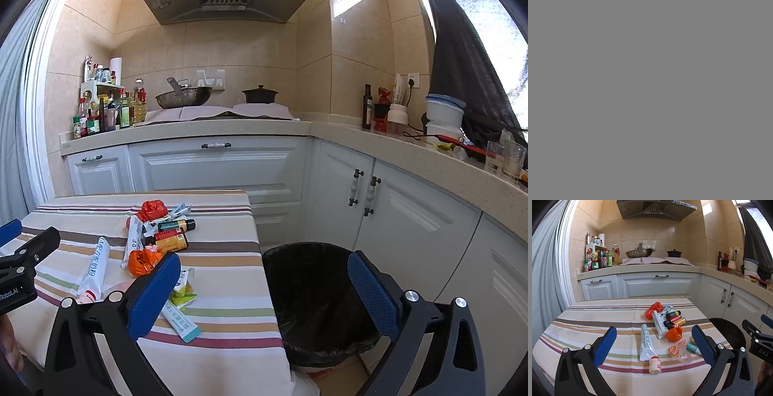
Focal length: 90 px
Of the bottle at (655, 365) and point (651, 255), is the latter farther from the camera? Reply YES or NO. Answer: YES
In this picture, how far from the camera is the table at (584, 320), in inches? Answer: 12.2 inches
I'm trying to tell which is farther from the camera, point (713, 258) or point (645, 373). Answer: Point (713, 258)
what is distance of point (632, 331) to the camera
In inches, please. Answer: 11.0 inches
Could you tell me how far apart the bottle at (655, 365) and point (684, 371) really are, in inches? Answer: 2.8 inches
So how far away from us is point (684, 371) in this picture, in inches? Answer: 6.0 inches
